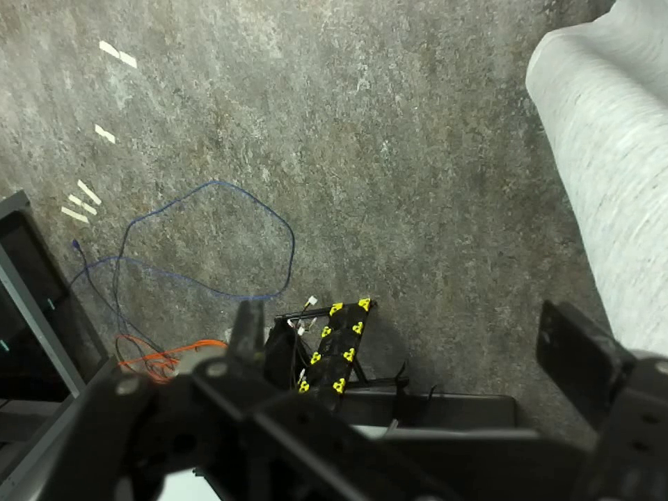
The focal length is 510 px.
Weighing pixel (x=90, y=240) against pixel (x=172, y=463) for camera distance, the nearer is pixel (x=172, y=463).
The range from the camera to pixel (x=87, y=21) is 4.8 feet.
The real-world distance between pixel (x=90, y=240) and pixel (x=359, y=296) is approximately 3.5 feet.
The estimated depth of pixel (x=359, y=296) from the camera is 5.6 feet.
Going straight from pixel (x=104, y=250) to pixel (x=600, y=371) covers 6.8 feet.
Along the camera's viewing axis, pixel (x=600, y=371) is 0.4 feet out.
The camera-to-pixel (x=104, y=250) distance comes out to 6.4 feet.
